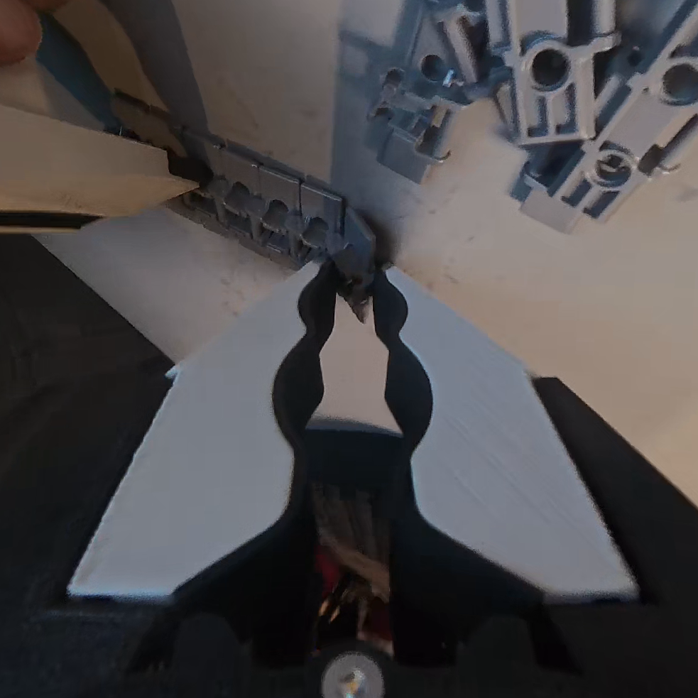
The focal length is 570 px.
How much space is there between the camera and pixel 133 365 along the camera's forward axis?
13.05 inches

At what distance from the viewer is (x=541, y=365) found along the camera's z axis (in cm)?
15.4

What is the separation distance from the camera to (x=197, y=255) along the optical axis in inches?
8.03

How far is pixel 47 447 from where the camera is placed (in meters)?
0.309

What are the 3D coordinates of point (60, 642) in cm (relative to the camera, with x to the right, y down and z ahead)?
(-2.9, 3.0, 6.1)

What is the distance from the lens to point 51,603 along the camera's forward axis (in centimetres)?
6.4

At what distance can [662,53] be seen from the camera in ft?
0.225

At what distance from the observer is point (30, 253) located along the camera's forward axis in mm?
277

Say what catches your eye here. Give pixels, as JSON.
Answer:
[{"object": "chain", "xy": [268, 191]}]

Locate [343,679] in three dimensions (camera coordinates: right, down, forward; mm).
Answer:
(0, 30, 54)

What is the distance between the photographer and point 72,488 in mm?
76

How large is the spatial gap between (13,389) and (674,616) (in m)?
0.301
